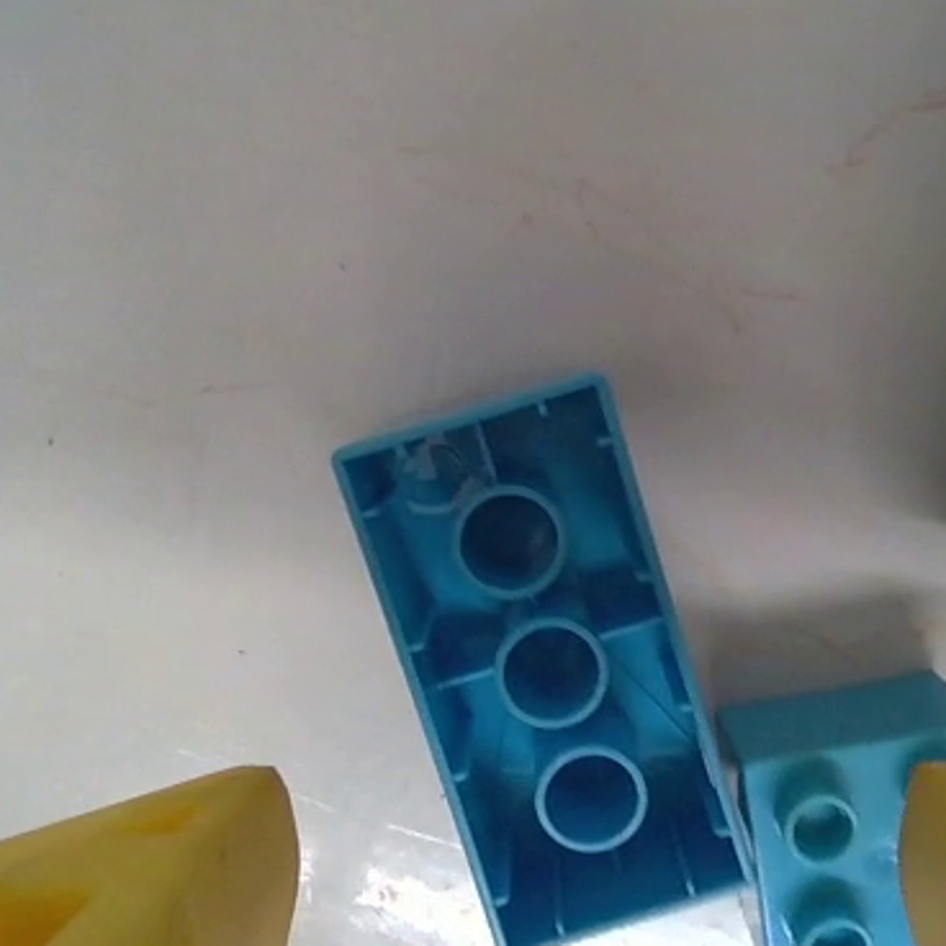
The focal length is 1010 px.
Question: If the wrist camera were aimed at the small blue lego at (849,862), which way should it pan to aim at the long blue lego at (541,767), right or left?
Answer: Left

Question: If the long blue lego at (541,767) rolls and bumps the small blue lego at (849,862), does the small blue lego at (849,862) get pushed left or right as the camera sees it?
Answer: Right

